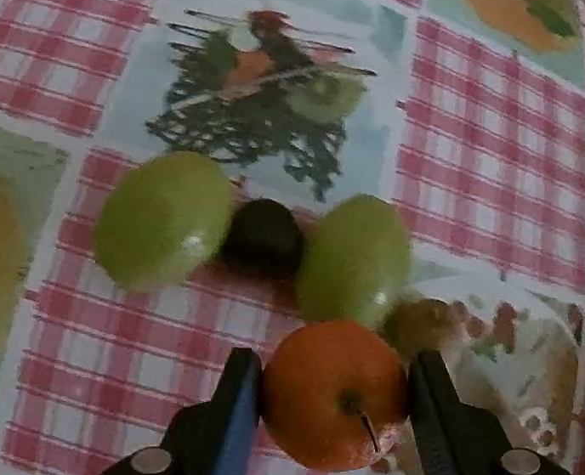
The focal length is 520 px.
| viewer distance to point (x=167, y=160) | 6.5 inches |
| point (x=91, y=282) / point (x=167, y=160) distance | 2.2 inches |
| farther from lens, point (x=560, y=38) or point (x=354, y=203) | point (x=560, y=38) |
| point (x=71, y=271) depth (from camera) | 7.0 inches |
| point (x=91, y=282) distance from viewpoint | 7.1 inches |
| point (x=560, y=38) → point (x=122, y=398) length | 12.3 inches |
